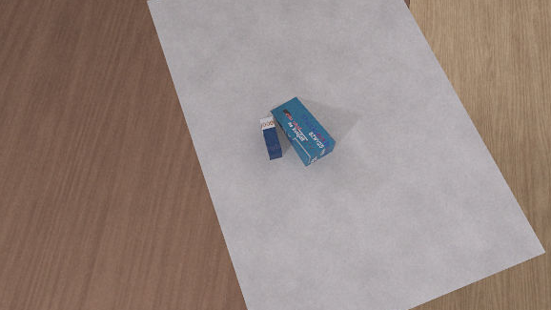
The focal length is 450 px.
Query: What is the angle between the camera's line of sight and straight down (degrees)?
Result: 16
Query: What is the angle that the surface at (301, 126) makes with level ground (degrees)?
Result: 24
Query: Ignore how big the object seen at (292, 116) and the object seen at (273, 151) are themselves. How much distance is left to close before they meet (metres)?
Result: 0.007
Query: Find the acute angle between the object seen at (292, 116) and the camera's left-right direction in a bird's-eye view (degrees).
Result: 59
